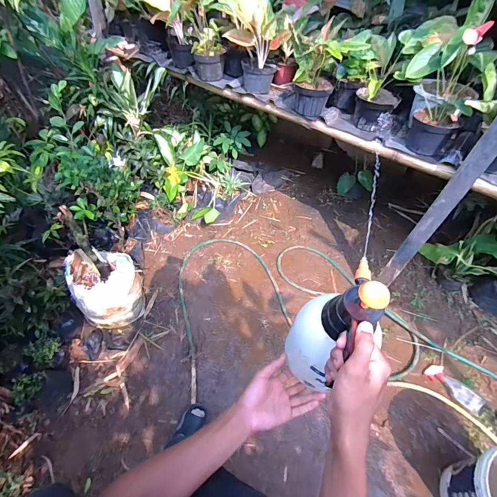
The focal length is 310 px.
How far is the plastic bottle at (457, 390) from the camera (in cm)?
148.9
